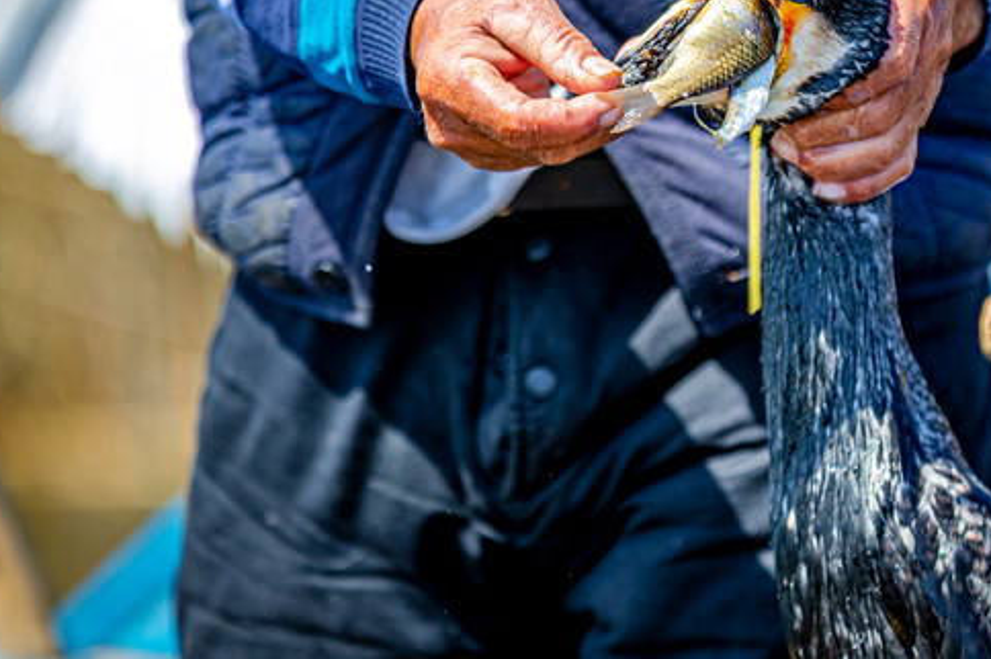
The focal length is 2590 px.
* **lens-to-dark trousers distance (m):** 1.3
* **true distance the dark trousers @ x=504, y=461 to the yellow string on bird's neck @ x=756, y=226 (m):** 0.2
